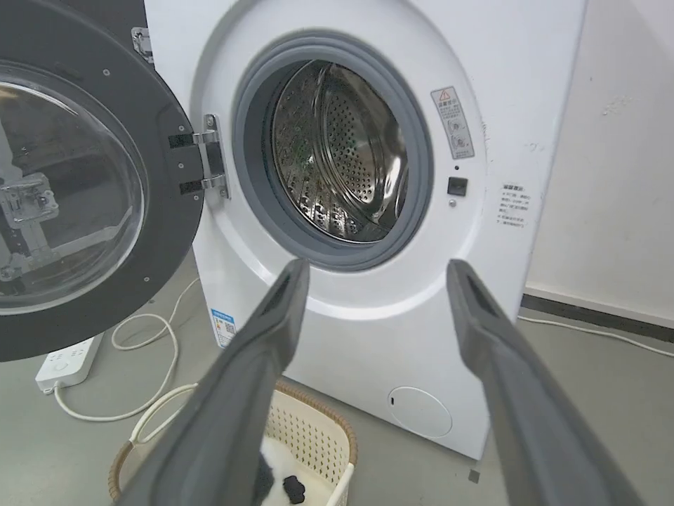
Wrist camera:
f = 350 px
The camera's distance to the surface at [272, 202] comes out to 0.63 meters.
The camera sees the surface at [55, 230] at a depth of 0.46 meters.
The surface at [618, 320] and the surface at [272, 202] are 0.92 meters apart.
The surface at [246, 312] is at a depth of 0.72 meters.
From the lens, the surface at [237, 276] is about 0.69 meters away.
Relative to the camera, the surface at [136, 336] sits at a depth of 0.95 meters.
